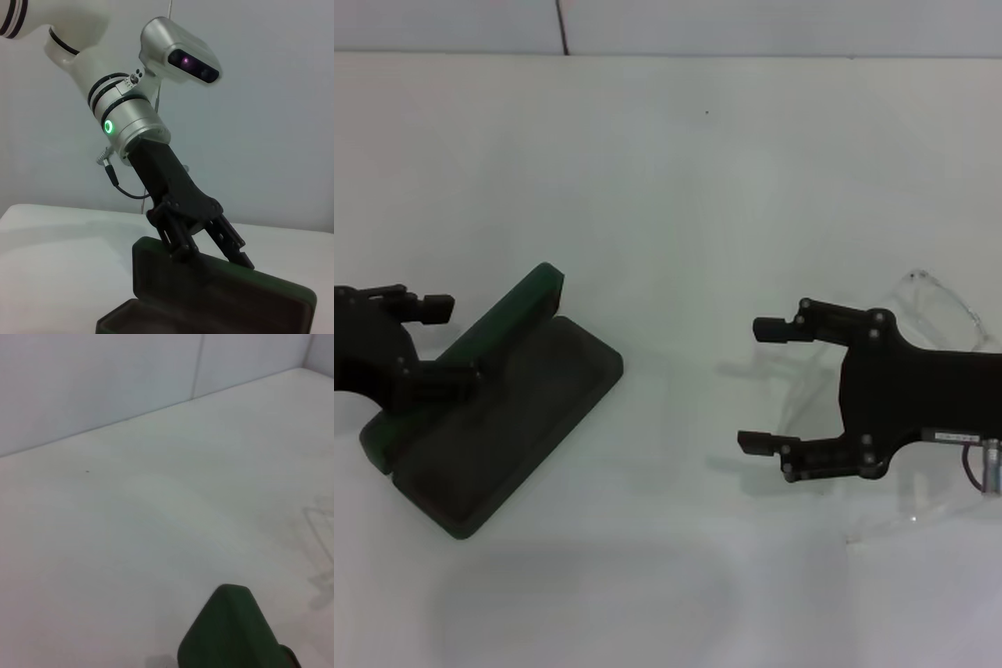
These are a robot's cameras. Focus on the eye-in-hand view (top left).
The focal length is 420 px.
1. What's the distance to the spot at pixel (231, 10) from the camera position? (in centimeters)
about 68.3 cm
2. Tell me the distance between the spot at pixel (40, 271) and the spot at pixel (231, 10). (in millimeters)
about 490 mm
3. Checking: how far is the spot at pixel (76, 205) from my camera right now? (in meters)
about 0.724 m
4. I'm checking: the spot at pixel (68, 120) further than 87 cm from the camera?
nope
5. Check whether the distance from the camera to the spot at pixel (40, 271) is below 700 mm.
yep
